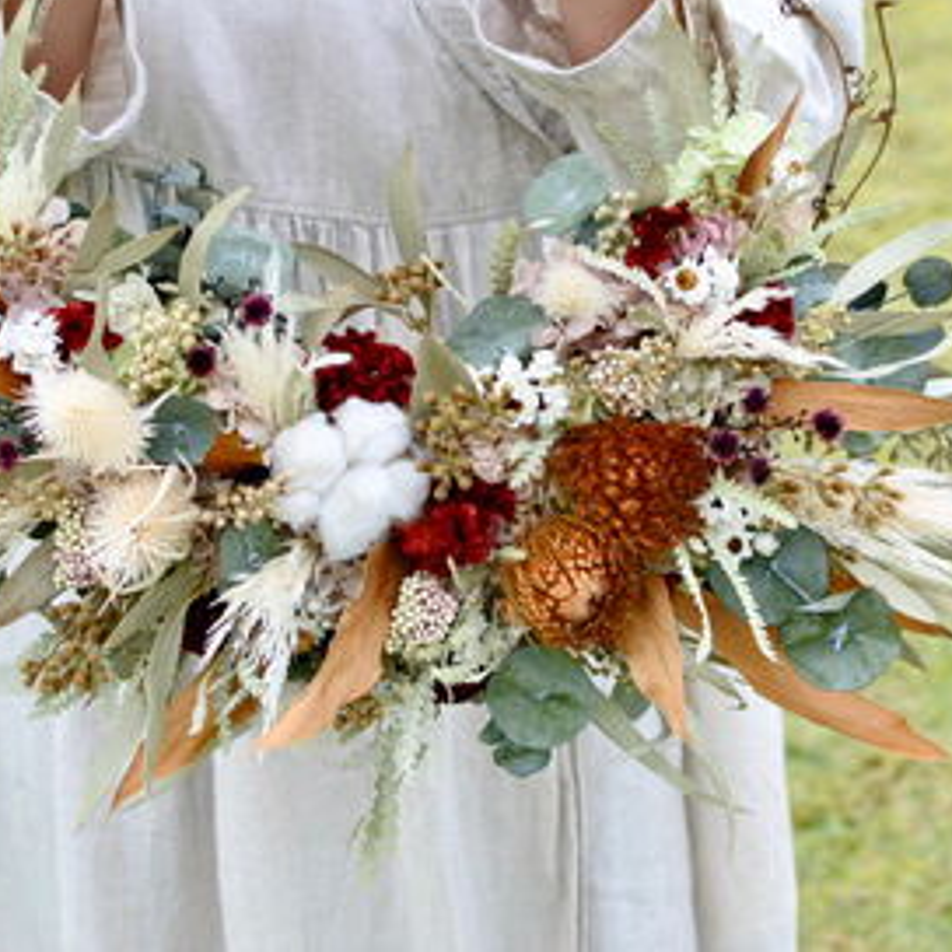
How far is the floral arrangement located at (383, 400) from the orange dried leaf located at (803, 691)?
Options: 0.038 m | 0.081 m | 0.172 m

0.172 m

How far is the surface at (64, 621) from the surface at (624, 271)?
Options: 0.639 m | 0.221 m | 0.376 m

0.221 m

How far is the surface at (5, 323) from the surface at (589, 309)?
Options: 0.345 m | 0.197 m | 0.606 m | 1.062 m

0.197 m

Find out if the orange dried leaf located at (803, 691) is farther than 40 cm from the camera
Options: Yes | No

Yes

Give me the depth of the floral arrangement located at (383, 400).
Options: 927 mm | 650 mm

927 mm

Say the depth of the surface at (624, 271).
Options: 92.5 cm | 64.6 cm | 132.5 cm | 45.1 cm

92.5 cm

